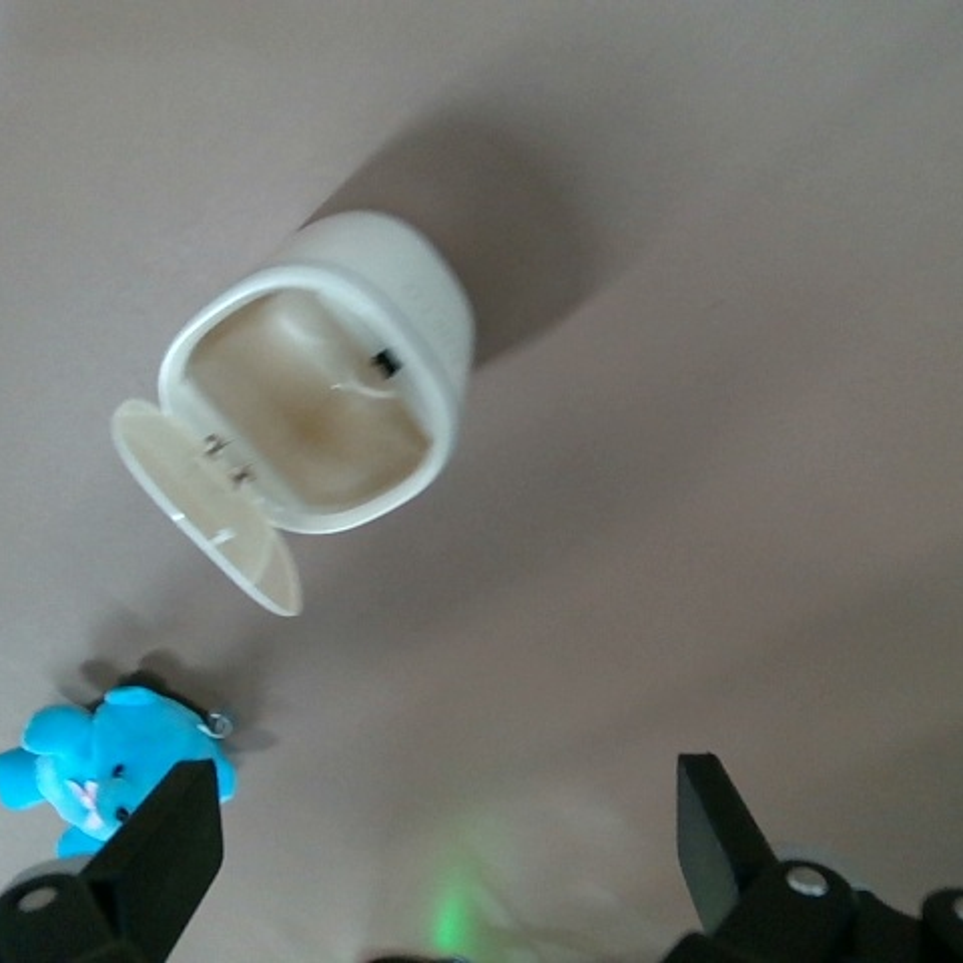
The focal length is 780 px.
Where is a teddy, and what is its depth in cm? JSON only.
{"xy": [97, 761], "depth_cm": 67.4}
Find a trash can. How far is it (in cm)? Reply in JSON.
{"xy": [326, 382], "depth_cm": 43.5}
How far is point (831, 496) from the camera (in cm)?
52.1
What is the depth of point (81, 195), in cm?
45.6
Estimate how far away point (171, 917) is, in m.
0.120
